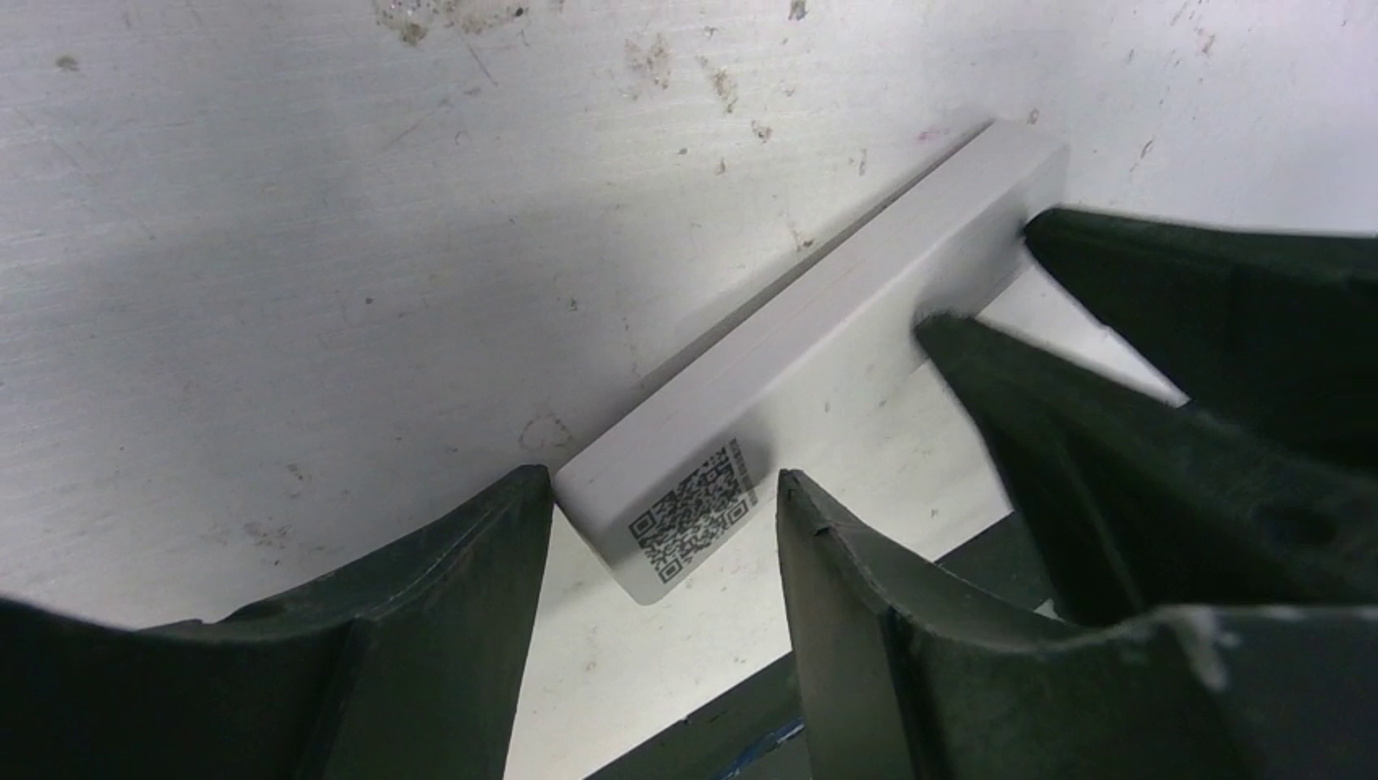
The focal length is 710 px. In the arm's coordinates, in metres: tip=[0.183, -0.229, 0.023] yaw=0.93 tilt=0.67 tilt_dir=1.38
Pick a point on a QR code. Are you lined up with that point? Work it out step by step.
QR code: pixel (696, 512)
Where the gripper would land, going straight down: (661, 478)
Offset right in the picture ≈ 0.005 m
Offset up in the picture ≈ -0.006 m
Picture right, in the arm's axes = (cos(yaw), sin(yaw)) = (cos(0.93), sin(0.93)) = (0.598, 0.802)
Picture up, in the arm's axes = (-sin(yaw), cos(yaw)) = (-0.802, 0.598)
Move = offset right * picture right + offset up * picture up = 0.005 * (0.598, 0.802) + (-0.006) * (-0.802, 0.598) = (0.008, 0.000) m
Target = tip + move = (0.183, -0.229) + (0.008, 0.000) = (0.191, -0.229) m
Distance to move = sqrt(0.008^2 + 0.000^2) = 0.008 m
Lined up (within 0.02 m)? 0.008 < 0.02, so yes
